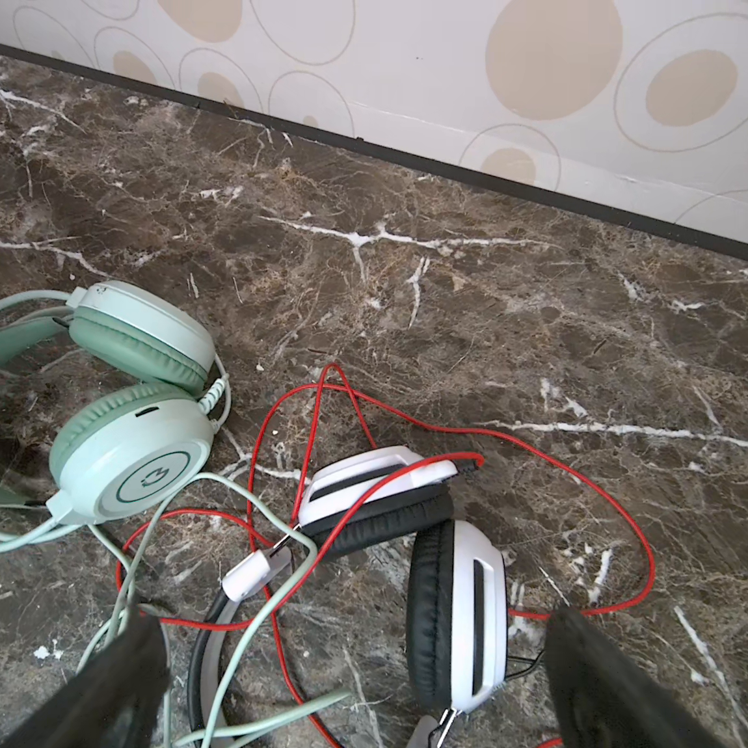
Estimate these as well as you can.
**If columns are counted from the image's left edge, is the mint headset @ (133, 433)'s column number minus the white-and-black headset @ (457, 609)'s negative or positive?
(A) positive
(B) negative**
B

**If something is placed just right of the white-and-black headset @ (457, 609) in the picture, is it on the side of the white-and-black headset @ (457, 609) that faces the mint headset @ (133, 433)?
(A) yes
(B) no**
B

